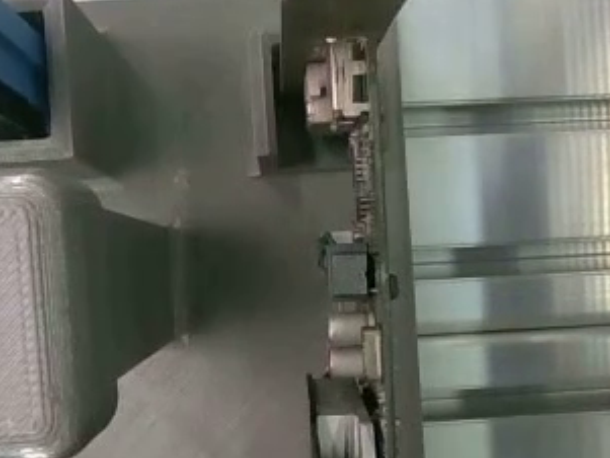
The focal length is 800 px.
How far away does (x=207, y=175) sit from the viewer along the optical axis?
0.218 m

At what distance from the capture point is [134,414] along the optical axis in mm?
215

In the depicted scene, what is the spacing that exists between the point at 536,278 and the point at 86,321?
0.168m

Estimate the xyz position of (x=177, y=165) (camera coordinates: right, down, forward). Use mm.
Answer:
(-34, -17, 218)

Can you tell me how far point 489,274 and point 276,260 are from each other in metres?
0.060

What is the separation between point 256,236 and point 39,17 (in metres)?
0.077

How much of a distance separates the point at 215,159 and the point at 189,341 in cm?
5.0

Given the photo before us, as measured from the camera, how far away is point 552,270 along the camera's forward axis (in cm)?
22.4

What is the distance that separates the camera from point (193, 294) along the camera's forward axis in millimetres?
217

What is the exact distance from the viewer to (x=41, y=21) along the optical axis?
179 mm

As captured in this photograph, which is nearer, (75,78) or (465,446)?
(75,78)

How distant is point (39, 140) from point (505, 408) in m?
0.142

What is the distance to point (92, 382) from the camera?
81 mm

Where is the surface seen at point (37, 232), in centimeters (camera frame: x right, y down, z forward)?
(-2.5, 0.0, 7.6)

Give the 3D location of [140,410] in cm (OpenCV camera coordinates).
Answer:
(-4.5, 4.9, 21.5)

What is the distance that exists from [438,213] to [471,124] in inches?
1.05

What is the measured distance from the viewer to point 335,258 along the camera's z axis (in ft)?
0.482

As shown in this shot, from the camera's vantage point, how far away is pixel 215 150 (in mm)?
218

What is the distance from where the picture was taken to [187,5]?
0.724 ft

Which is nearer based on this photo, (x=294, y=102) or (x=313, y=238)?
(x=294, y=102)
